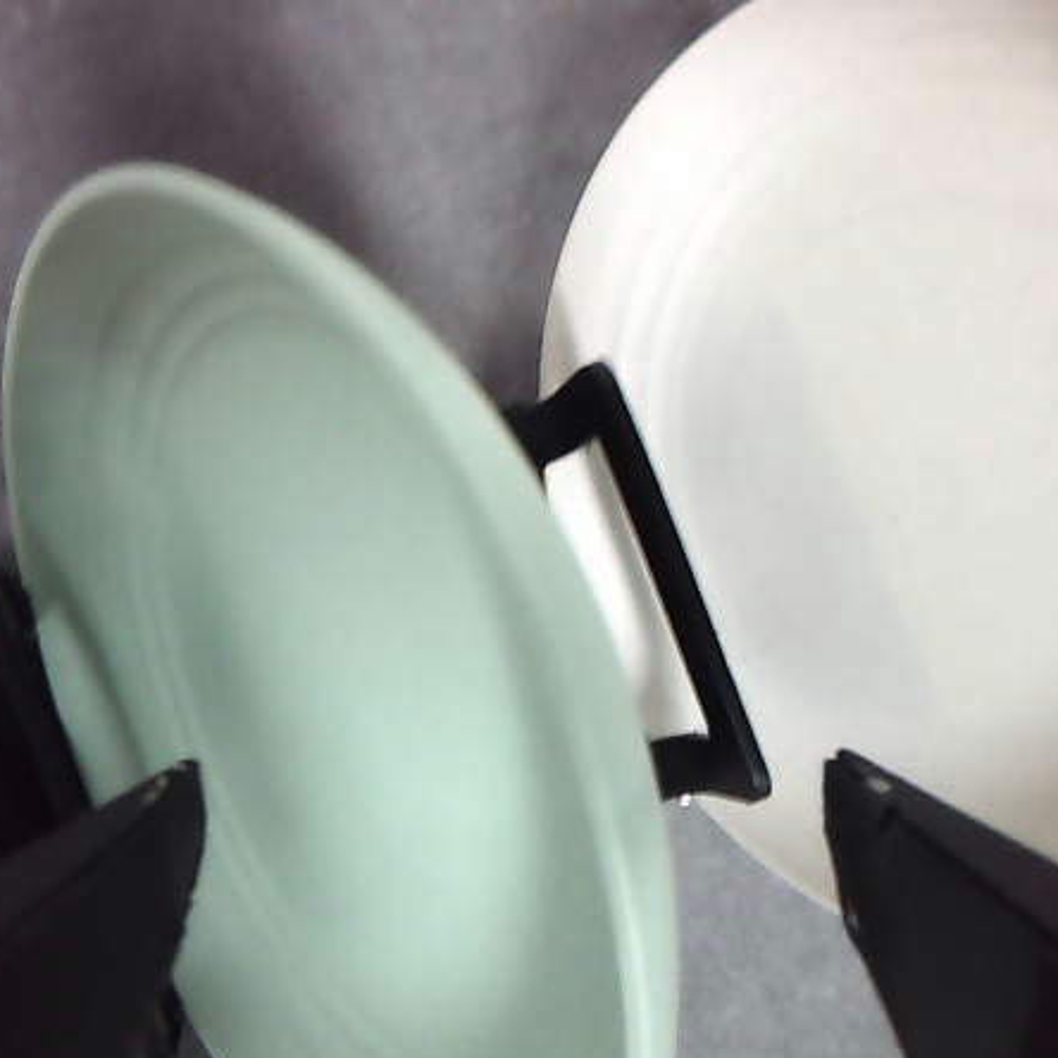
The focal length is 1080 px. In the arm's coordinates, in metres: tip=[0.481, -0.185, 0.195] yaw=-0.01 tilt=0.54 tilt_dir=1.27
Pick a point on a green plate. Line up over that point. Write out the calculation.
Green plate: pixel (303, 582)
Spot straight below the gripper: (464, 779)
Offset right in the image ≈ -0.027 m
Offset up in the image ≈ 0.037 m
Image right, in the arm's axes = (cos(yaw), sin(yaw)) = (cos(-0.01), sin(-0.01)) = (1.000, -0.010)
Image up, in the arm's axes = (-sin(yaw), cos(yaw)) = (0.010, 1.000)
Move = offset right × image right + offset up × image up = -0.027 × (1.000, -0.010) + 0.037 × (0.010, 1.000) = (-0.027, 0.037) m
Target = tip + move = (0.481, -0.185) + (-0.027, 0.037) = (0.454, -0.148) m
Distance to move = √((-0.027)² + 0.037²) = 0.046 m
Already lined up (within 0.02 m)? 0.046 ≥ 0.02, so no
